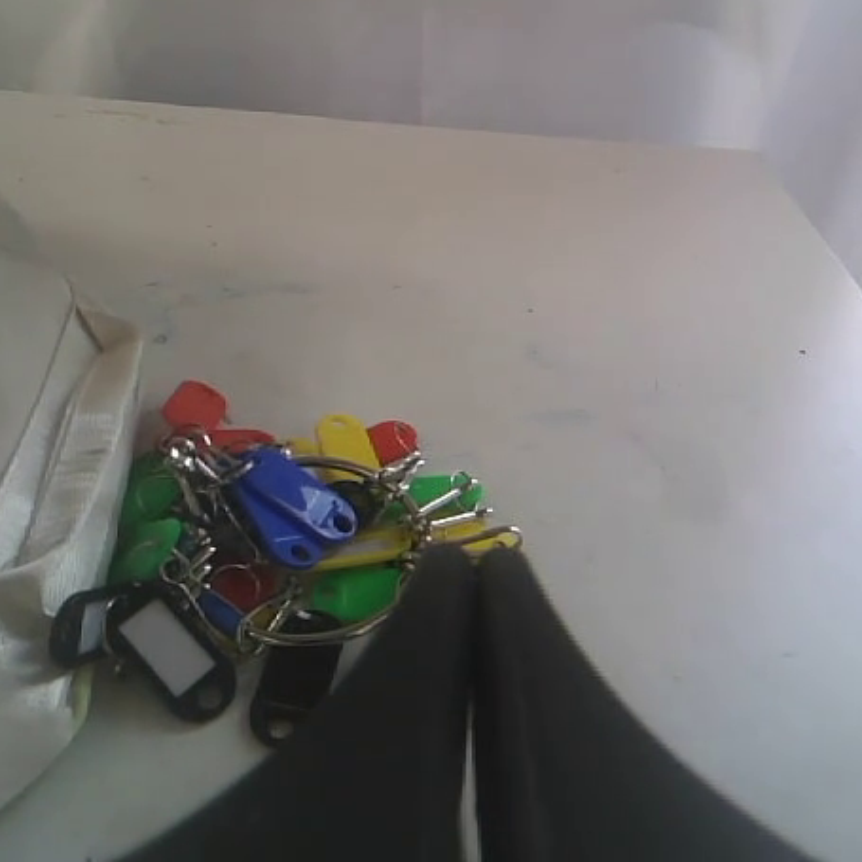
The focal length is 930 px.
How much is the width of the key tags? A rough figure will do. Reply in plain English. Maybe 4 centimeters.
